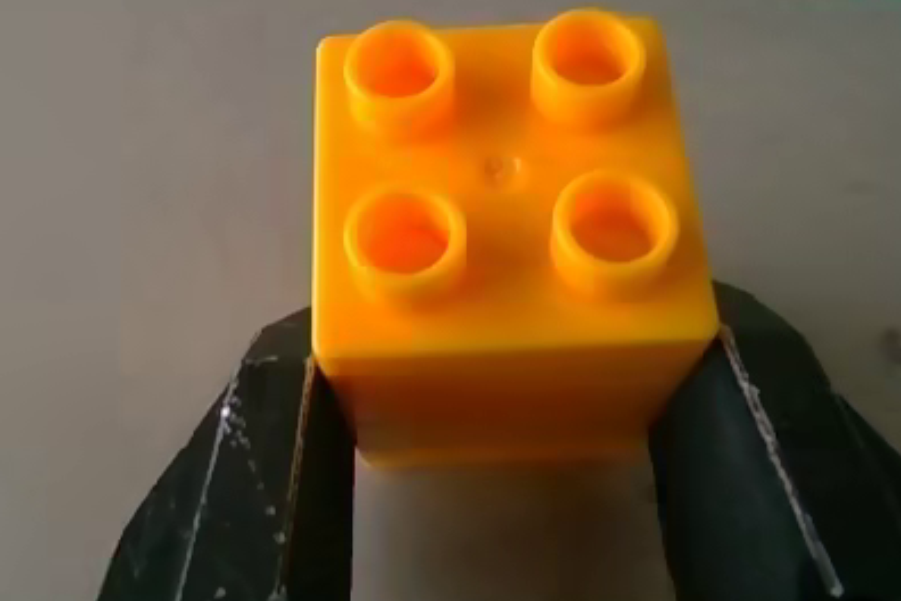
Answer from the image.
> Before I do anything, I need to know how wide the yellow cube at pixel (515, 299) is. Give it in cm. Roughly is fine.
3 cm.
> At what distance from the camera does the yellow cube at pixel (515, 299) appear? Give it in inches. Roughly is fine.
3 in.
